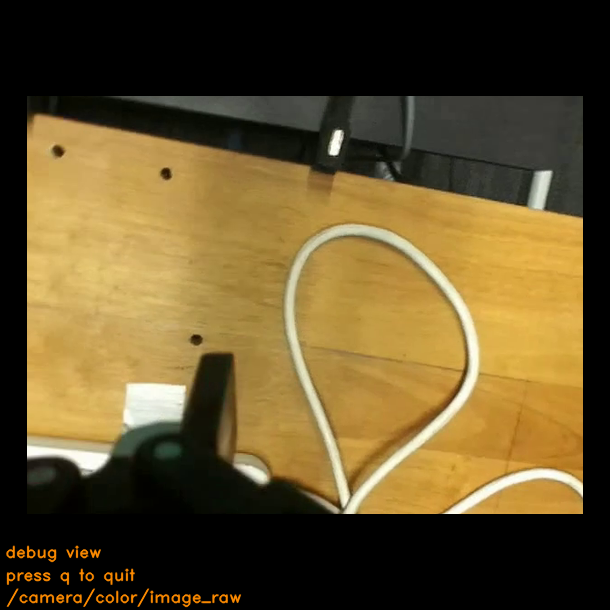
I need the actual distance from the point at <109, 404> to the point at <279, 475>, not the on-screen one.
distance from the point at <109, 404> to the point at <279, 475> is roughly 157mm

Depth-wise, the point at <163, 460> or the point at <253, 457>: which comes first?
Out of the point at <163, 460> and the point at <253, 457>, closest to the camera is the point at <163, 460>.

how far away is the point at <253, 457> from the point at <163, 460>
The point at <163, 460> and the point at <253, 457> sit about 466mm from each other.

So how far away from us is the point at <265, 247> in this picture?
Judging by eye, the point at <265, 247> is 543mm from the camera.

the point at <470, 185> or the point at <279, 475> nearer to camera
Of the point at <470, 185> and the point at <279, 475>, the one in front from the camera's view is the point at <279, 475>.

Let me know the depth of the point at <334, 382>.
The point at <334, 382> lies at roughly 564mm from the camera.

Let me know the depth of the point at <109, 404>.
Along the camera's viewing axis, the point at <109, 404> is 551mm out.

